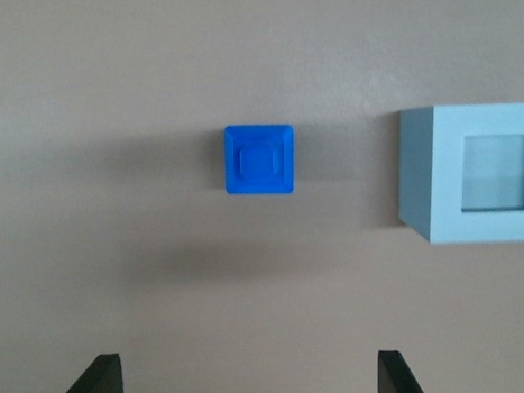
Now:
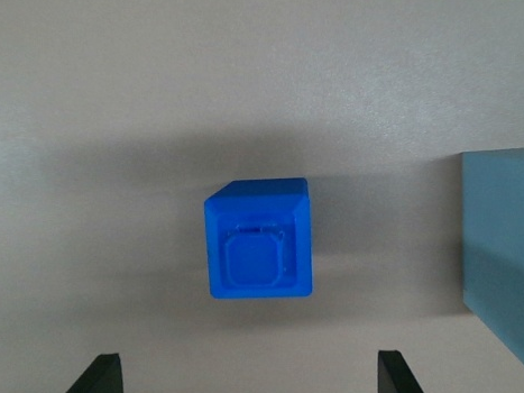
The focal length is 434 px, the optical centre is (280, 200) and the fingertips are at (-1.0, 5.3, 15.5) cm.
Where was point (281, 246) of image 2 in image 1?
[274, 155]
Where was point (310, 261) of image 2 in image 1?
[292, 170]
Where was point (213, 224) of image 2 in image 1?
[231, 141]
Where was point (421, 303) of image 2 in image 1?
[369, 218]
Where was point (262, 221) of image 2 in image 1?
[262, 140]
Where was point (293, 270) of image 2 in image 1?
[281, 173]
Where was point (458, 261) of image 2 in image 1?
[395, 187]
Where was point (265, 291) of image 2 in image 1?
[263, 187]
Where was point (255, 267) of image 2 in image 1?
[258, 167]
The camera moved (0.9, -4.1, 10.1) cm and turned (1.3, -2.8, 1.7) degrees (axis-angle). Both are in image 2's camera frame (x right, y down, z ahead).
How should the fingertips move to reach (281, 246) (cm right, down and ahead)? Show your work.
In image 1: (274, 155)
Lens distortion: small
Corrected for the turn = (274, 155) rotated by (-1.3, 2.8, -1.7) degrees = (294, 165)
Parallax in y = 165 - 246 = -81 px
Pixels from centre = 165 - 200 = -35 px
Depth = (focal length * move down - pixels from centre * move ahead) / parallax = (434 * (-4.1) - (-35) * 10.1) / (-81) = (-1779.4 - (-353.5)) / (-81) = -1425.9 / (-81) = 17.6 cm
Right of the camera = (x - centre x) * depth / focal length = (281 - 280) * 17.6 / 434 = 0.0 cm
Down from the camera = (y - centre y) * depth / focal length = (246 - 200) * 17.6 / 434 = 1.9 cm
From the fingertips = (right, down, depth) - fingertips = (0.0, 1.9, 17.6) - (-1.0, 5.3, 15.5) = (1.0, -3.4, 2.1) cm
Between the fingers? no
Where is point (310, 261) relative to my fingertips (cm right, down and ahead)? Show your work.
In image 1: (292, 170)
Lens distortion: small
Corrected for the turn = (292, 170) rotated by (-1.3, 2.8, -1.7) degrees = (312, 179)
Parallax in y = 179 - 261 = -82 px
Pixels from centre = 179 - 200 = -21 px
Depth = (focal length * move down - pixels from centre * move ahead) / parallax = (434 * (-4.1) - (-21) * 10.1) / (-82) = (-1779.4 - (-212.1)) / (-82) = -1567.3 / (-82) = 19.1 cm
Right of the camera = (x - centre x) * depth / focal length = (310 - 280) * 19.1 / 434 = 1.3 cm
Down from the camera = (y - centre y) * depth / focal length = (261 - 200) * 19.1 / 434 = 2.7 cm
From the fingertips = (right, down, depth) - fingertips = (1.3, 2.7, 19.1) - (-1.0, 5.3, 15.5) = (2.3, -2.6, 3.6) cm
Between the fingers? no
